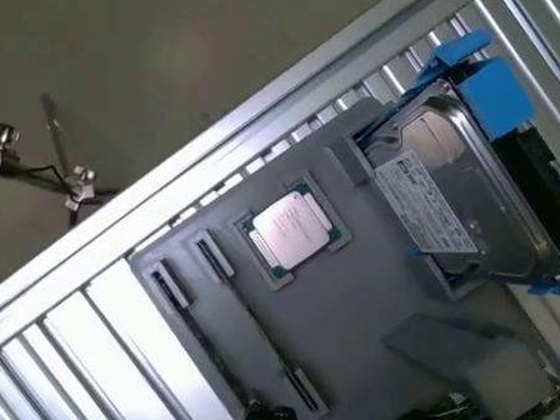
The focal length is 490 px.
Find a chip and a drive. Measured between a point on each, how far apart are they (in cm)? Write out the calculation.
Chip: at (296, 233), depth ≈ 32.5 cm
Drive: at (449, 210), depth ≈ 24.4 cm
Offset in the image plane ≈ 6.5 cm
Depth offset = 32.5 − 24.4 = 8.1 cm
Distance = √(offset in the image plane² + depth offset²) = √(6.5² + 8.1²) = 10.4 cm
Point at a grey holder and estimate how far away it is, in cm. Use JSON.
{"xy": [378, 310], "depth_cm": 33.9}
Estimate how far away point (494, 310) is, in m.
0.341
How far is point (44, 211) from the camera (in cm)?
120.9
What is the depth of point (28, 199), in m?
1.210
